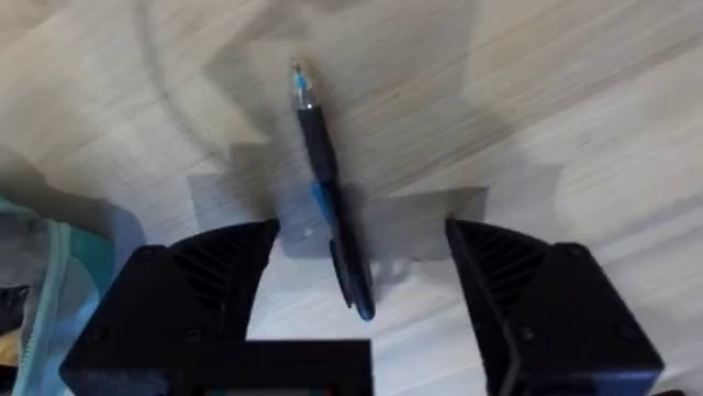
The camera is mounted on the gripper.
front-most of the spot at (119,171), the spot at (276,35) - The spot at (276,35)
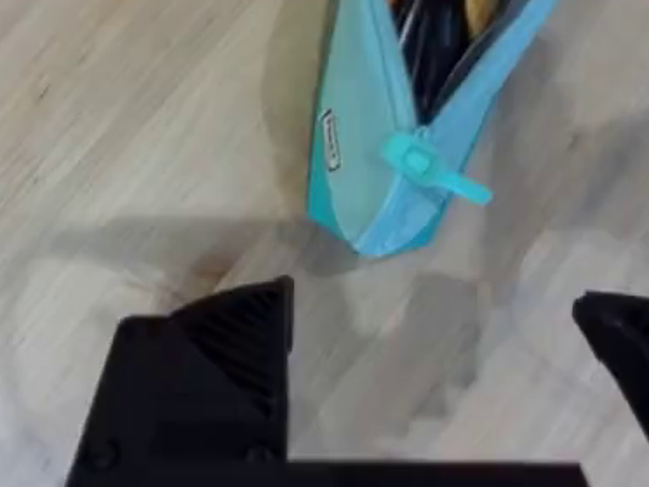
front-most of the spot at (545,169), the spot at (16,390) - The spot at (16,390)
